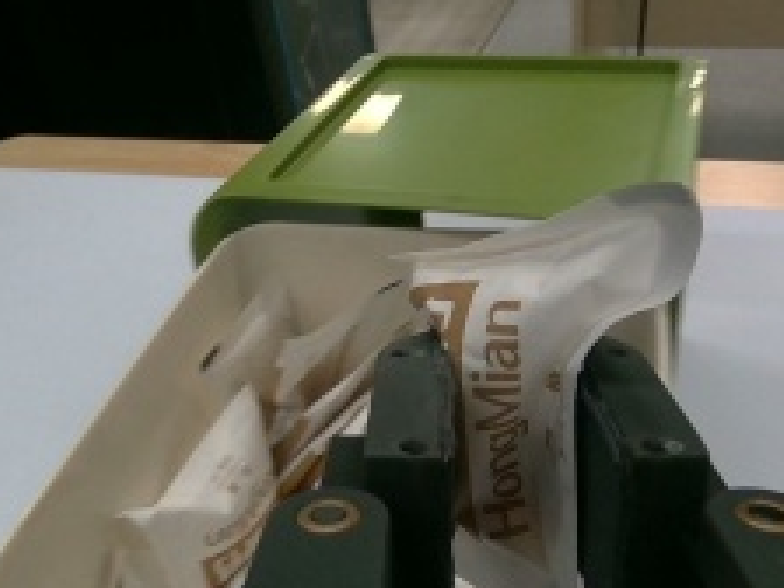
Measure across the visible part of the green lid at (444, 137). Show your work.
Actual size ≈ 14.9 cm
Edges: (250, 161), (699, 107)
Size in the image = √((699 - 250)² + (161 - 107)²) = 452 px
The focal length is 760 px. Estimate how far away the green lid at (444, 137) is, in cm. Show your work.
Distance = focal length × actual size / size in the image = 760 × 14.9 / 452 = 25.1 cm
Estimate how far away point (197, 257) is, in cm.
22.9
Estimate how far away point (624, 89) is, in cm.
27.3
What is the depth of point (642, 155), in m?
0.23
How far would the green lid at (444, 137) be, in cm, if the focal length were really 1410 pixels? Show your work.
Distance = focal length × actual size / size in the image = 1410 × 14.9 / 452 = 46.5 cm
